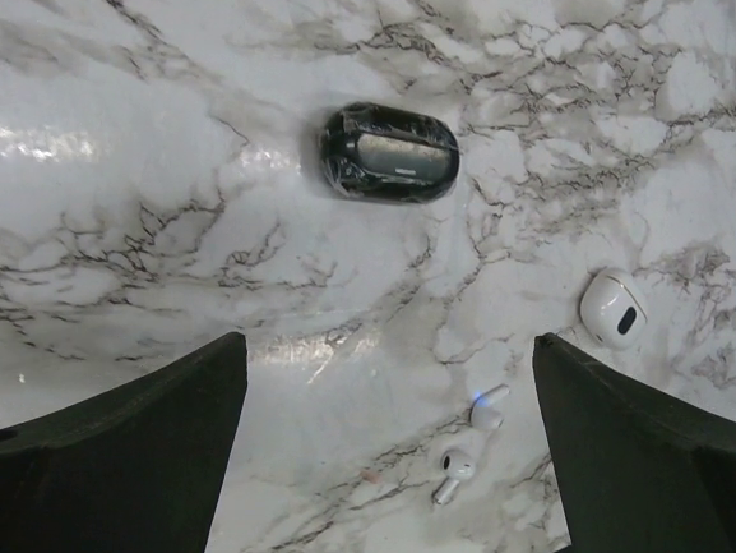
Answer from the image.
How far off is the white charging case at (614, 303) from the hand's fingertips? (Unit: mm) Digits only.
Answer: 208
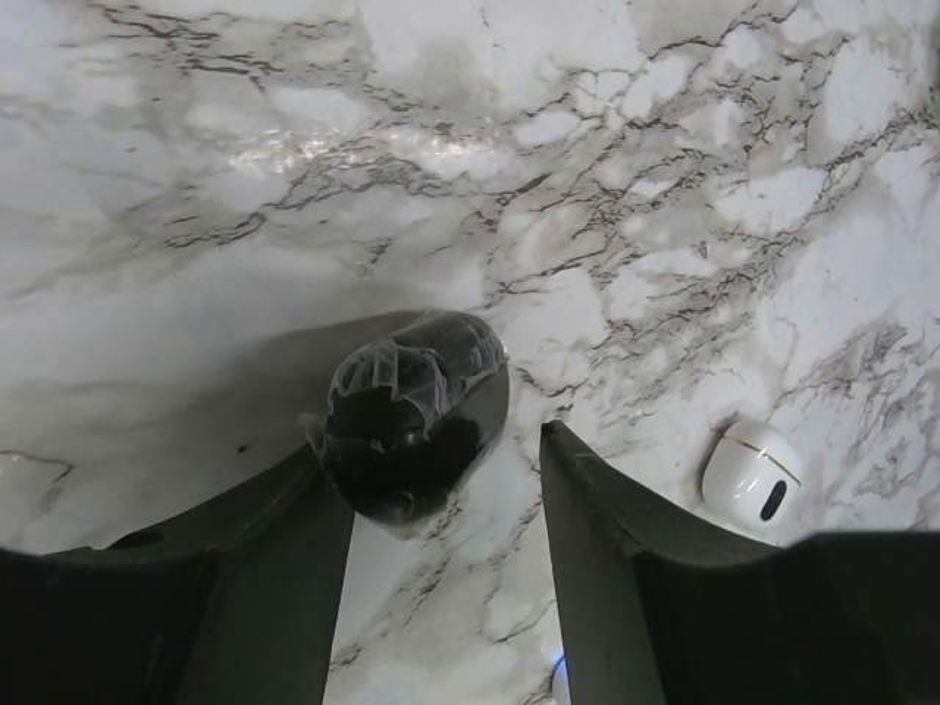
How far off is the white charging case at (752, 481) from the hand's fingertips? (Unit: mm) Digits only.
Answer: 149
